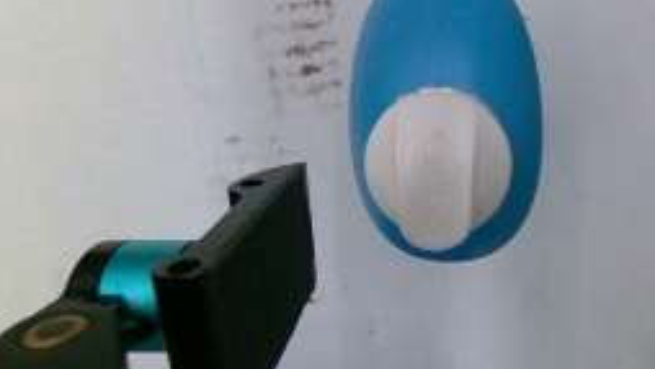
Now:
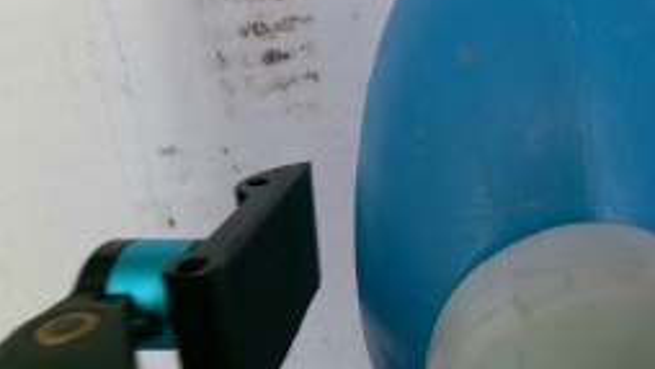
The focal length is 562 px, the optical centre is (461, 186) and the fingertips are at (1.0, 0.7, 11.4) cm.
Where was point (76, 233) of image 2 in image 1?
[165, 203]
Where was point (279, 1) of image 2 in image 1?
[313, 30]
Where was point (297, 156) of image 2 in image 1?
[325, 142]
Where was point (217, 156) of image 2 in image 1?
[267, 143]
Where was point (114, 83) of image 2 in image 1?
[197, 92]
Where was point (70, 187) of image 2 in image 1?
[162, 168]
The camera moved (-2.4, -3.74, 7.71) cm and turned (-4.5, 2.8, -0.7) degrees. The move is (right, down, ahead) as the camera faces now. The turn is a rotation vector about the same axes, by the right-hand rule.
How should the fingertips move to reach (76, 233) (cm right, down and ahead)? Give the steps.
Same point in image 1: (165, 203)
Lens distortion: small
With the camera's turn undone = (165, 203) rotated by (4.5, -2.8, 0.7) degrees = (129, 155)
Shift in y = 155 - 233 = -78 px
Pixels from centre = 155 - 186 = -31 px
Depth = (focal length * move down - pixels from centre * move ahead) / shift = (562 * (-3.74) - (-31) * 7.71) / (-78) = (-2101.88 - (-239.01)) / (-78) = -1862.87 / (-78) = 23.9 cm
Right of the camera ~ -16.6 cm
Down from the camera ~ 2.0 cm
Offset = (right, down, depth) - fingertips = (-16.6, 2.0, 23.9) - (1.0, 0.7, 11.4) = (-17.6, 1.3, 12.5) cm
Would the fingertips close on that exact spot? no
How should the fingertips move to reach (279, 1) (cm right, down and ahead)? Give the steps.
Same point in image 1: (313, 30)
Lens distortion: small
With the camera's turn undone = (313, 30) rotated by (4.5, -2.8, 0.7) degrees = (281, -23)
Shift in y = -23 - 1 = -24 px
Pixels from centre = -23 - 186 = -209 px
Depth = (focal length * move down - pixels from centre * move ahead) / shift = (562 * (-3.74) - (-209) * 7.71) / (-24) = (-2101.88 - (-1611.39)) / (-24) = -490.49 / (-24) = 20.4 cm
Right of the camera = (x - centre x) * depth / focal length = (279 - 461) * 20.4 / 562 = -6.6 cm
Down from the camera = (y - centre y) * depth / focal length = (1 - 186) * 20.4 / 562 = -6.7 cm
Offset = (right, down, depth) - fingertips = (-6.6, -6.7, 20.4) - (1.0, 0.7, 11.4) = (-7.6, -7.4, 9.0) cm
Would the fingertips close on that exact spot? no
